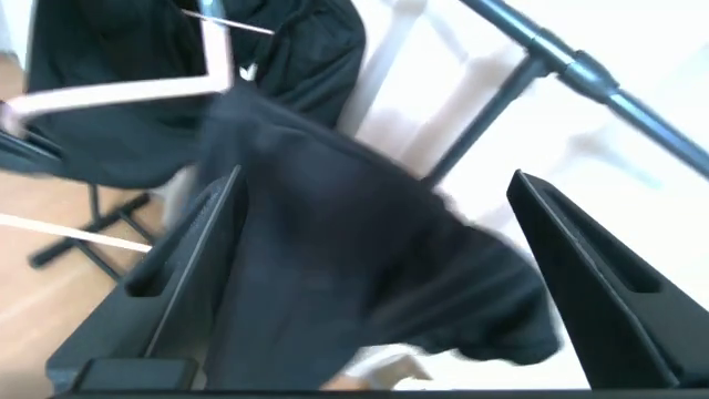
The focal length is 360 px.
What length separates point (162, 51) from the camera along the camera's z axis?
1.680ft

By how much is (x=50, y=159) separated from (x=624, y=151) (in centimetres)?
89.0

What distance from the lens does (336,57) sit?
0.571m

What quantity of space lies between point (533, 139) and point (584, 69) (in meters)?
0.344

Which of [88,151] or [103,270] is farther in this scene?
[103,270]

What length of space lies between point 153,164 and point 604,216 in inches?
31.09

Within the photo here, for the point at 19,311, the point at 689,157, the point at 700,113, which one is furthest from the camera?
the point at 19,311

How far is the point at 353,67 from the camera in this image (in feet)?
1.938

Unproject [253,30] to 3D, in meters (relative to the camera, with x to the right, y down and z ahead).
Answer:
(-0.141, -0.239, 0.518)

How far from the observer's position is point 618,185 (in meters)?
0.559

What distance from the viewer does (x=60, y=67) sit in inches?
19.84

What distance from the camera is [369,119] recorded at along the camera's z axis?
0.696m

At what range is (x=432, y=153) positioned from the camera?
677 millimetres

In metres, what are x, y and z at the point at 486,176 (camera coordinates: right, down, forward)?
(0.257, -0.035, 0.673)

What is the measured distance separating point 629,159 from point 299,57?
0.520 metres

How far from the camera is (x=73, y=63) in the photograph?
0.503 metres

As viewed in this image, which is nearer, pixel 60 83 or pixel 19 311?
pixel 60 83

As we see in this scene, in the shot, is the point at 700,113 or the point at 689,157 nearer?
the point at 689,157

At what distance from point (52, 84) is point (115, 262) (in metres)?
0.723

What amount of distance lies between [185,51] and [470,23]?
0.419 m

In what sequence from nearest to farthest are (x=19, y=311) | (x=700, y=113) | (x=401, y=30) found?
(x=700, y=113) < (x=401, y=30) < (x=19, y=311)

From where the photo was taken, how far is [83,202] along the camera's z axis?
1127 millimetres

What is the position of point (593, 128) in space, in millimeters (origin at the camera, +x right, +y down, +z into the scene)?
(363, -100, 529)
